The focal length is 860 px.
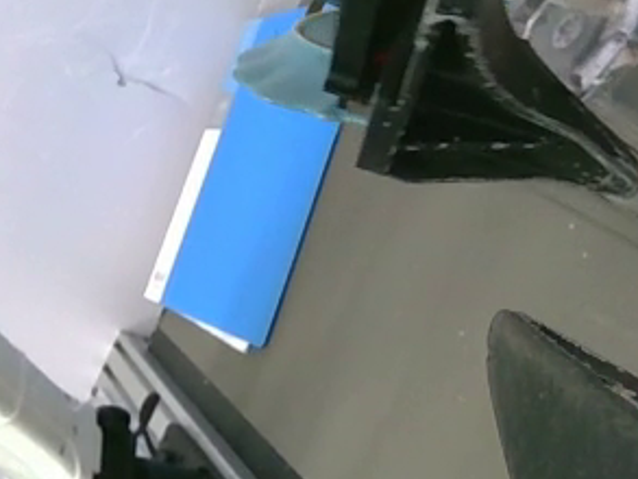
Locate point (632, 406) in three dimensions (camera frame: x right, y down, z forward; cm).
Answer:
(3.6, 1.9, 10.3)

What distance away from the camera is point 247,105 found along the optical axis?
2.812 ft

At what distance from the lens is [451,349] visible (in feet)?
1.73

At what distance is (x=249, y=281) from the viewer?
745 mm

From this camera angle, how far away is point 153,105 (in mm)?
902

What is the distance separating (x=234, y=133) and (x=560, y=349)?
75.3 cm

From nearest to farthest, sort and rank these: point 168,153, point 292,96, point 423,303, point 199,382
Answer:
point 292,96, point 423,303, point 199,382, point 168,153

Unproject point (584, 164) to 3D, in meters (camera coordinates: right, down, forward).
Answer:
(0.078, -0.022, 0.258)

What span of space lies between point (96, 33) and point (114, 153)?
0.415ft

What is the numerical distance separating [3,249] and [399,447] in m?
0.51

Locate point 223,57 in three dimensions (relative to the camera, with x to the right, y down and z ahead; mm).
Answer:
(-106, -200, 926)

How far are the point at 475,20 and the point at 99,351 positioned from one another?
830 millimetres

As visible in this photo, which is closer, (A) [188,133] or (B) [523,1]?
(B) [523,1]

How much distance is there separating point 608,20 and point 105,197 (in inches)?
28.45

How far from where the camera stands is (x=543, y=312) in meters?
0.48

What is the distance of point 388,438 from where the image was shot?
0.55m

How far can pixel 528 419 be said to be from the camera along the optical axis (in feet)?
0.44

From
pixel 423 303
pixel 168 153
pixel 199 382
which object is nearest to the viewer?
pixel 423 303

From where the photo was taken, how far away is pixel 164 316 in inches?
34.37

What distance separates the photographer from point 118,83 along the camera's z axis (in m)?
0.88

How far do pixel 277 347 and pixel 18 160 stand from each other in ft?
1.19

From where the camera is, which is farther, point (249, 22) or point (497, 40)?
point (249, 22)

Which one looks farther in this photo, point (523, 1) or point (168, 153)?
point (168, 153)
